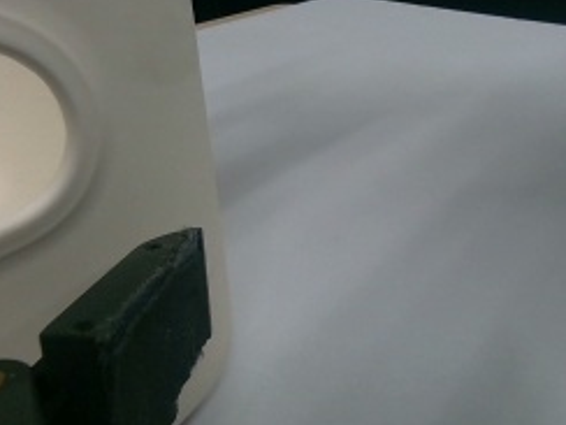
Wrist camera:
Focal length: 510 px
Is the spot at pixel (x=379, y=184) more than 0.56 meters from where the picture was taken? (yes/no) No
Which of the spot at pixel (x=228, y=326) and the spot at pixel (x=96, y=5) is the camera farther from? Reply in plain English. Comparing how far the spot at pixel (x=228, y=326) and the spot at pixel (x=96, y=5) are from the camera, the farther is the spot at pixel (x=228, y=326).
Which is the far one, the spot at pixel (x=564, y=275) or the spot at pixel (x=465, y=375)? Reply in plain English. Of the spot at pixel (x=564, y=275) and the spot at pixel (x=465, y=375), the more remote from the camera is the spot at pixel (x=564, y=275).
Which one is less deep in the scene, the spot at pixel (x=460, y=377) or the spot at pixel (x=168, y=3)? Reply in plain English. Weighing the spot at pixel (x=460, y=377) against the spot at pixel (x=168, y=3) for camera distance, the nearer is the spot at pixel (x=168, y=3).
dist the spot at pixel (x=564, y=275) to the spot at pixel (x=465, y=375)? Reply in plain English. In the real scene, the spot at pixel (x=564, y=275) and the spot at pixel (x=465, y=375) are separated by 0.070 meters, point to point.
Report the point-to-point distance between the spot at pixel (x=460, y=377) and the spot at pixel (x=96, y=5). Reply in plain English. distance from the spot at pixel (x=460, y=377) to the spot at pixel (x=96, y=5) is roughly 0.142 meters
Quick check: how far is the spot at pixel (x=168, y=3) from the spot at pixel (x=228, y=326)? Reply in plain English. The spot at pixel (x=168, y=3) and the spot at pixel (x=228, y=326) are 0.099 meters apart.
